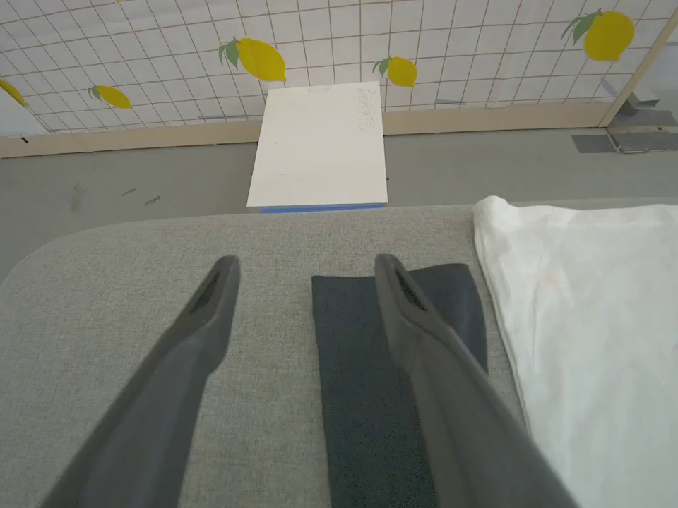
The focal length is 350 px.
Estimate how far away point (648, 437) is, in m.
0.16
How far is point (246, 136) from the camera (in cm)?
82.9
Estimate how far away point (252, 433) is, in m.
0.19
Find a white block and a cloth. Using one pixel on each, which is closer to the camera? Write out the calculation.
White block: at (319, 157), depth ≈ 59.7 cm
Cloth: at (378, 470), depth ≈ 16.9 cm
Depths: 16.9 < 59.7
Answer: cloth
